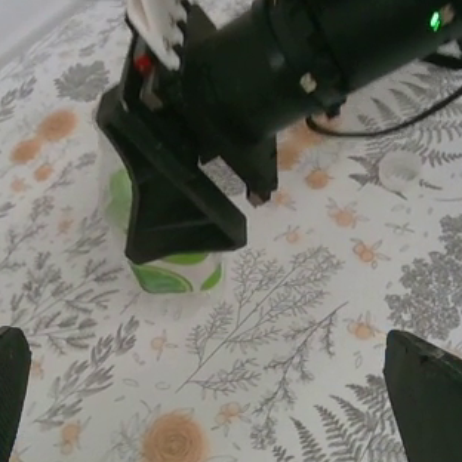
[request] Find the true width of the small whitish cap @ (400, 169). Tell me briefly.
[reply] The small whitish cap @ (400, 169) has a width of 3.2 centimeters.
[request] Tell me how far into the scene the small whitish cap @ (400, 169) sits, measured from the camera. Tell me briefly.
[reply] The camera sees the small whitish cap @ (400, 169) at a depth of 46.3 centimeters.
